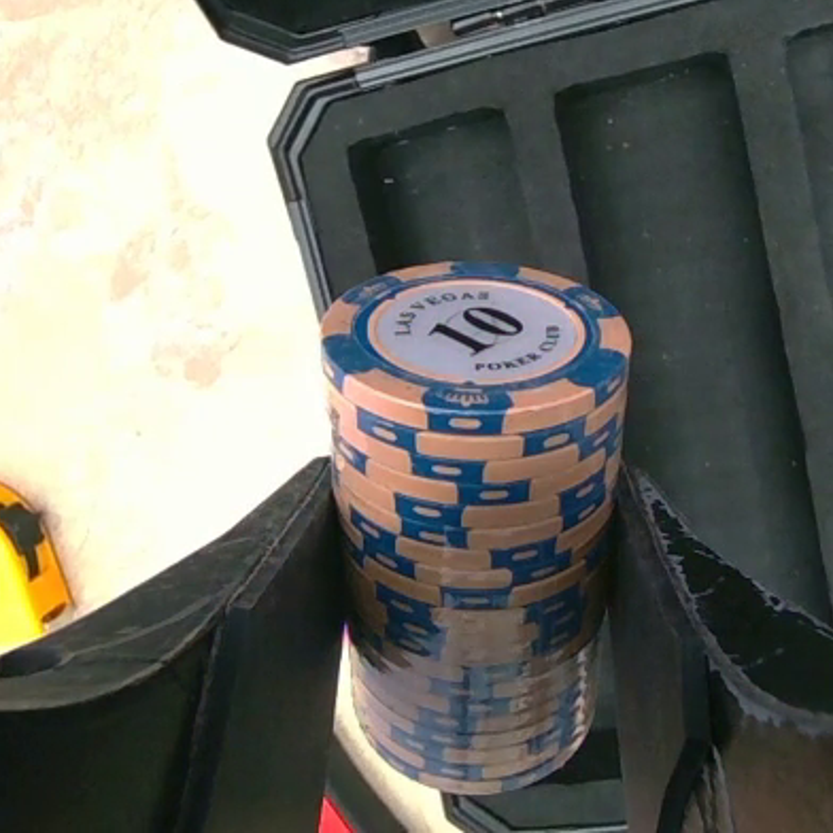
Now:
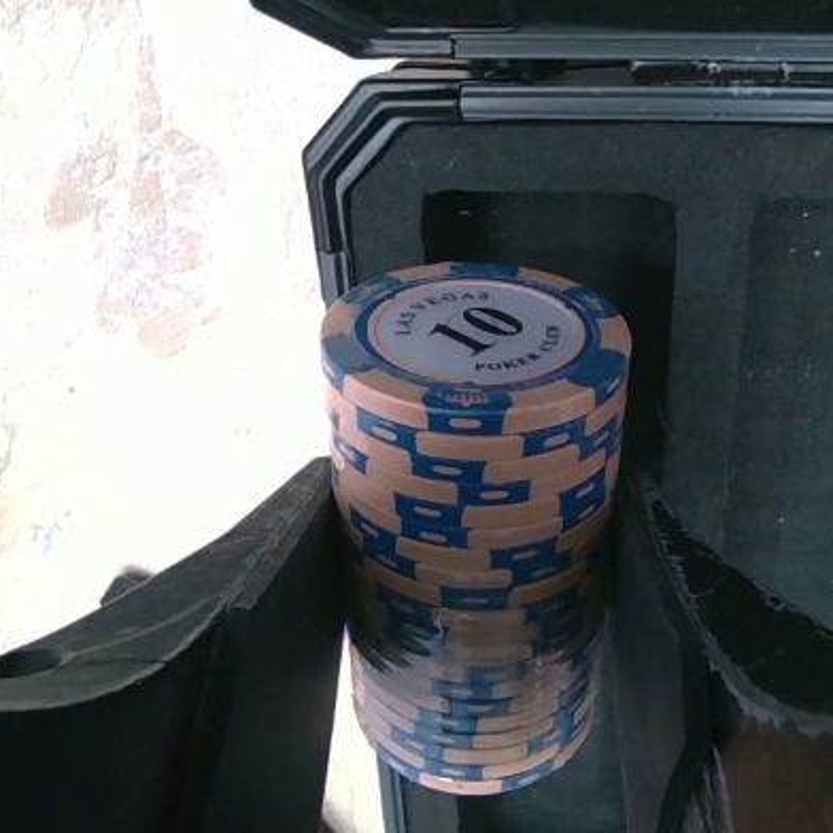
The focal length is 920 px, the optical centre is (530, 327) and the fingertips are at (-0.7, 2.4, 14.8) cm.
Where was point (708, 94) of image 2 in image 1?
[503, 31]
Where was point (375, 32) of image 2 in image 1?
[293, 41]
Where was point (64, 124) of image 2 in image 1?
[118, 220]
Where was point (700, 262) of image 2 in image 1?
[528, 144]
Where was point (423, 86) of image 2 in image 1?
[333, 74]
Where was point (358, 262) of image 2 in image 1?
[314, 205]
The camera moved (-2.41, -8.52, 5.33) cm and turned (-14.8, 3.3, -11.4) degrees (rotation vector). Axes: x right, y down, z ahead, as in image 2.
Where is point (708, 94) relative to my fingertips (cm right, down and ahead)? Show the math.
In image 1: (503, 31)
Lens distortion: small
With the camera's turn undone = (503, 31) rotated by (14.8, -3.3, 11.4) degrees = (536, -266)
Parallax in y = -266 - 94 = -360 px
Pixels from centre = -266 - 327 = -593 px
Depth = (focal length * move down - pixels from centre * move ahead) / parallax = (920 * (-8.52) - (-593) * 5.33) / (-360) = (-7838.4 - (-3160.69)) / (-360) = -4677.71 / (-360) = 13.0 cm
Right of the camera = (x - centre x) * depth / focal length = (708 - 530) * 13.0 / 920 = 2.5 cm
Down from the camera = (y - centre y) * depth / focal length = (94 - 327) * 13.0 / 920 = -3.3 cm
Offset = (right, down, depth) - fingertips = (2.5, -3.3, 13.0) - (-0.7, 2.4, 14.8) = (3.2, -5.7, -1.8) cm
Between the fingers? no
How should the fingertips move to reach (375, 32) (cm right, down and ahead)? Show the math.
In image 1: (293, 41)
Lens distortion: small
With the camera's turn undone = (293, 41) rotated by (14.8, -3.3, 11.4) degrees = (296, -312)
Parallax in y = -312 - 32 = -344 px
Pixels from centre = -312 - 327 = -639 px
Depth = (focal length * move down - pixels from centre * move ahead) / parallax = (920 * (-8.52) - (-639) * 5.33) / (-344) = (-7838.4 - (-3405.87)) / (-344) = -4432.53 / (-344) = 12.9 cm
Right of the camera = (x - centre x) * depth / focal length = (375 - 530) * 12.9 / 920 = -2.2 cm
Down from the camera = (y - centre y) * depth / focal length = (32 - 327) * 12.9 / 920 = -4.1 cm
Offset = (right, down, depth) - fingertips = (-2.2, -4.1, 12.9) - (-0.7, 2.4, 14.8) = (-1.5, -6.5, -1.9) cm
Between the fingers? no
